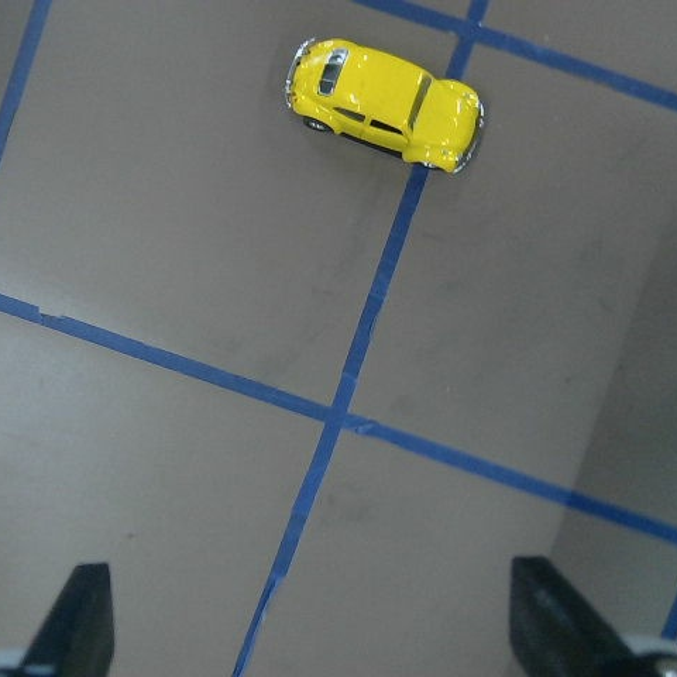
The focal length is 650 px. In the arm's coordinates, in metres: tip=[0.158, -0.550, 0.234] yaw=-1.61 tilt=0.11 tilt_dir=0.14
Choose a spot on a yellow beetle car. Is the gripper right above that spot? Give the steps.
Yellow beetle car: at (360, 92)
Going straight down, the gripper lands at: (287, 438)
Gap right in the picture ~ 0.041 m
Gap up in the picture ~ 0.194 m
Picture right, in the arm's axes = (cos(yaw), sin(yaw)) = (cos(-1.61), sin(-1.61)) = (-0.039, -0.999)
Picture up, in the arm's axes = (-sin(yaw), cos(yaw)) = (0.999, -0.039)
Move = gap right * picture right + gap up * picture up = 0.041 * (-0.039, -0.999) + 0.194 * (0.999, -0.039) = (0.192, -0.049) m
Goal = tip + move = (0.158, -0.550) + (0.192, -0.049) = (0.350, -0.599) m
Length of the move = sqrt(0.192**2 + (-0.049)**2) = 0.198 m
Lined up (within 0.02 m)? 0.198 >= 0.02, so no
